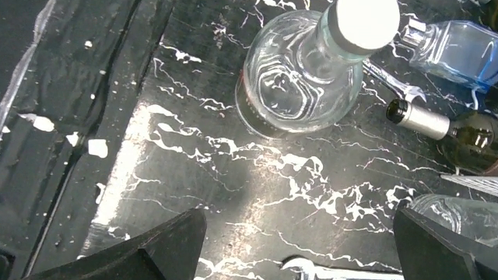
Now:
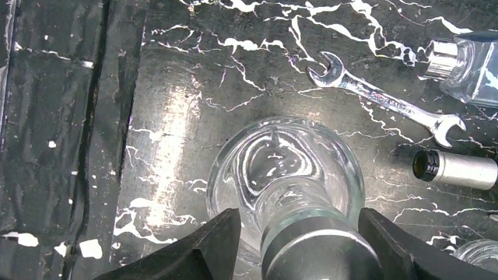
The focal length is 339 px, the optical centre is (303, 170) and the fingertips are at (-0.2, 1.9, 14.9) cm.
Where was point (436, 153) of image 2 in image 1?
[406, 102]
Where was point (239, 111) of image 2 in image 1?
[254, 49]
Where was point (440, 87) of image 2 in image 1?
[409, 63]
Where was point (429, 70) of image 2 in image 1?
[403, 41]
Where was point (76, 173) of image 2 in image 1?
[104, 73]
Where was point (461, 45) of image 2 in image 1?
[428, 27]
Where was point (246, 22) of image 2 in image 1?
out of view
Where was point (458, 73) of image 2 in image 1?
[424, 45]
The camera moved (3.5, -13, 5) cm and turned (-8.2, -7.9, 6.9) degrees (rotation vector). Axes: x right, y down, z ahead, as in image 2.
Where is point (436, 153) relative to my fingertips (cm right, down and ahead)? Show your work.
Match in image 1: (406, 102)
Lens distortion: small
With the camera's turn undone = (406, 102) rotated by (8.2, 7.9, -6.9) degrees = (452, 28)
Shift in y = 28 - 153 = -125 px
Pixels from centre = 28 - 170 = -142 px
Depth = (focal length * move down - pixels from centre * move ahead) / shift = (339 * (-13) - (-142) * 5) / (-125) = (-4407 - (-710)) / (-125) = -3697 / (-125) = 29.6 cm
Right of the camera = (x - centre x) * depth / focal length = (436 - 303) * 29.6 / 339 = 11.6 cm
Down from the camera = (y - centre y) * depth / focal length = (153 - 170) * 29.6 / 339 = -1.5 cm
From the fingertips = (right, down, depth) - fingertips = (11.6, -1.5, 29.6) - (-0.2, 1.9, 14.9) = (11.8, -3.4, 14.7) cm
Is that point where the fingertips would close? no
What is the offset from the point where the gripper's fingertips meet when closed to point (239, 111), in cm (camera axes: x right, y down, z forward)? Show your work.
Match in image 1: (254, 49)
Lens distortion: small
With the camera's turn undone = (254, 49) rotated by (8.2, 7.9, -6.9) degrees = (282, -2)
Shift in y = -2 - 111 = -113 px
Pixels from centre = -2 - 170 = -172 px
Depth = (focal length * move down - pixels from centre * move ahead) / shift = (339 * (-13) - (-172) * 5) / (-113) = (-4407 - (-860)) / (-113) = -3547 / (-113) = 31.4 cm
Right of the camera = (x - centre x) * depth / focal length = (239 - 303) * 31.4 / 339 = -5.9 cm
Down from the camera = (y - centre y) * depth / focal length = (111 - 170) * 31.4 / 339 = -5.5 cm
From the fingertips = (right, down, depth) - fingertips = (-5.9, -5.5, 31.4) - (-0.2, 1.9, 14.9) = (-5.7, -7.4, 16.5) cm
Is that point where the fingertips would close? no
